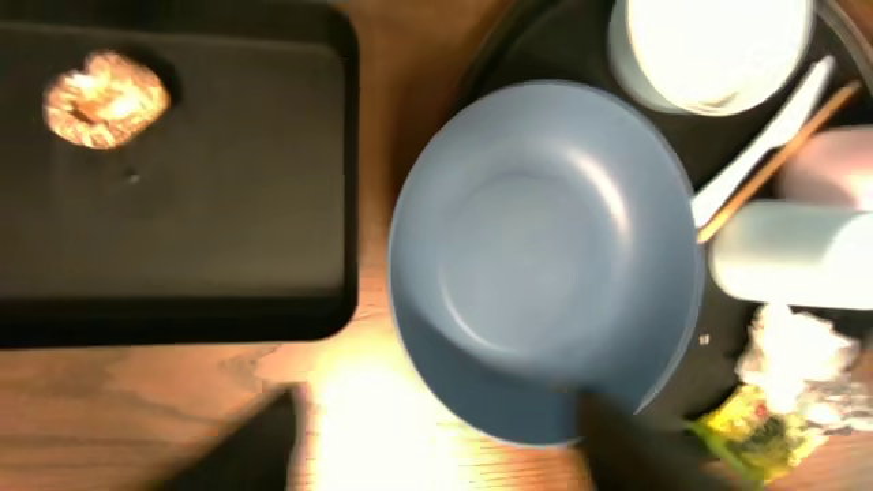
Operator: Report the horizontal and vertical correction that brings the gripper in line with the wooden stick. Use centimetres. Use a full sentence.
Robot: Aiming the tool tip at the wooden stick without moving forward requires 30.4 centimeters to the right and 3.1 centimeters up.
Operator: Along the line the hand is pointing, how far ahead of the fingertips does the wooden stick lie (centimetres)? Use a full sentence.
Robot: The gripper's remaining advance to be level with the wooden stick is 27.4 centimeters.
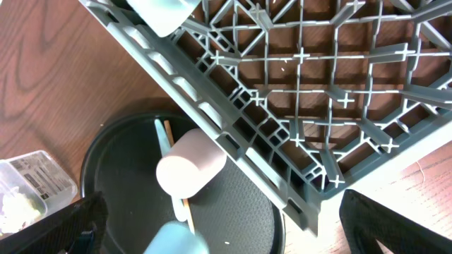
Operator: Report the horizontal and vertical correction that brings the gripper in line with the round tray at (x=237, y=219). Use centimetres. Use a full sentence.
Robot: Aiming the tool tip at the round tray without moving forward requires 2.0 centimeters to the right and 20.9 centimeters down.
Operator: Along the line the hand is pointing, how far ahead of the fingertips does the round tray lie (centimetres)? Use a full sentence.
Robot: The gripper's remaining advance to be level with the round tray is 19.3 centimeters.
